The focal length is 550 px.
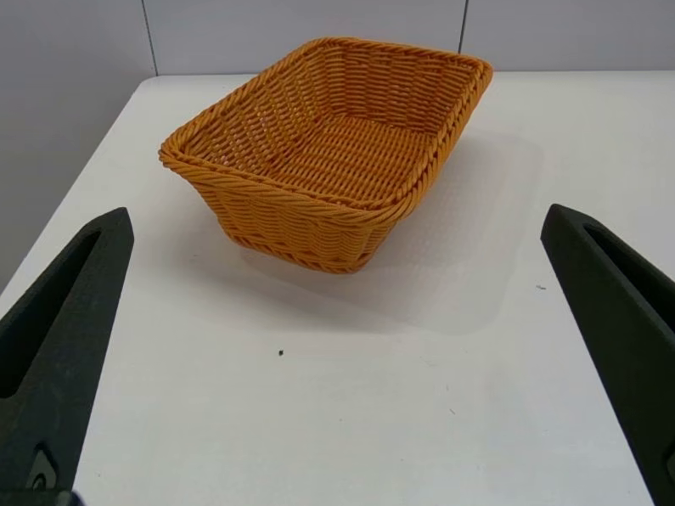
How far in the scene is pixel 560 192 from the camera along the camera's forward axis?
0.517m

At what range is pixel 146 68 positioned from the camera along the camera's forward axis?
71.5cm

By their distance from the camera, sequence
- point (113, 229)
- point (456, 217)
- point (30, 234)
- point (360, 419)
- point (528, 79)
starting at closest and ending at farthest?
point (113, 229), point (360, 419), point (456, 217), point (528, 79), point (30, 234)

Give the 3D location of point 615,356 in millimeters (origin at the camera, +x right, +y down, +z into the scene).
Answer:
(49, 18, 100)

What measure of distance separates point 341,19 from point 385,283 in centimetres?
40.9

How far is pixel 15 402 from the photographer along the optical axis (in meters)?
0.069

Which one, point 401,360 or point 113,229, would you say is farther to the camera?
point 401,360

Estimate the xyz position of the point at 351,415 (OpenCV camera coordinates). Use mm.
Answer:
(8, 98, 334)

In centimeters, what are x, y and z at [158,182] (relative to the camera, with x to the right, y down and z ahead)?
(-17.4, -6.8, 52.1)

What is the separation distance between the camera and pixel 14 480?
0.214 ft

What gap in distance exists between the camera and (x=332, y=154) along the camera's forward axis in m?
0.539

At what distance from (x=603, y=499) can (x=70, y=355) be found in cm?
30.7

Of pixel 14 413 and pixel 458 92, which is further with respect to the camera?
pixel 458 92

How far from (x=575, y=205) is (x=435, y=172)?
0.187m

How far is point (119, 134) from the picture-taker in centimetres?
59.1

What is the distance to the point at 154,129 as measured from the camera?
0.602 m

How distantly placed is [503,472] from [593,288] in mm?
236

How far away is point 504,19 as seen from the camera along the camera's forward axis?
0.688 m

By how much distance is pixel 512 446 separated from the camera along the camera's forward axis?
0.322m

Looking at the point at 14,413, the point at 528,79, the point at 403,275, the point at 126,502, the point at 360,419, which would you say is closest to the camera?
the point at 14,413

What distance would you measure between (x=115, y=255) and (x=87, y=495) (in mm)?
243

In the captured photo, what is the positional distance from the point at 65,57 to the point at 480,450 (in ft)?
2.276
